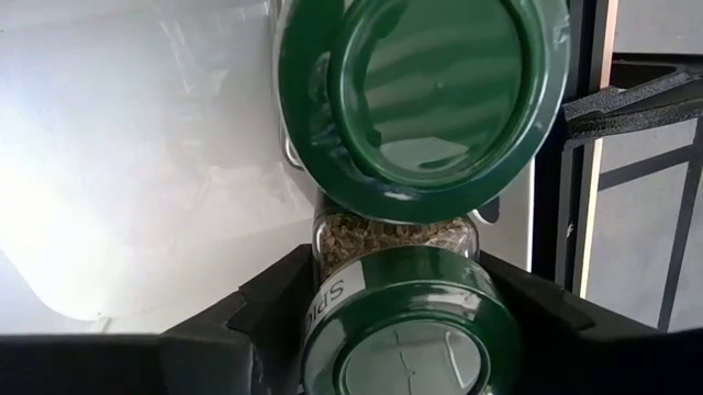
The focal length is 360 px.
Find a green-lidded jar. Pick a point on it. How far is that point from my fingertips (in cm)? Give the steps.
Where the fingertips would meet: pixel (390, 260), depth ~ 10.9 cm
Green-lidded jar: pixel (421, 80), depth ~ 5.5 cm
Ahead = object depth - fingertip depth = 5.5 - 10.9 = -5.4 cm
Right of the fingertips ~ 0.0 cm
Down from the fingertips ~ -3.7 cm
Total distance = sqrt(ahead**2 + right**2 + down**2) = sqrt((-5.4)**2 + 0.0**2 + (-3.7)**2) = 6.5 cm
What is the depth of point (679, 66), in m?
0.18
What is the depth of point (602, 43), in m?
0.16
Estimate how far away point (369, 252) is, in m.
0.08
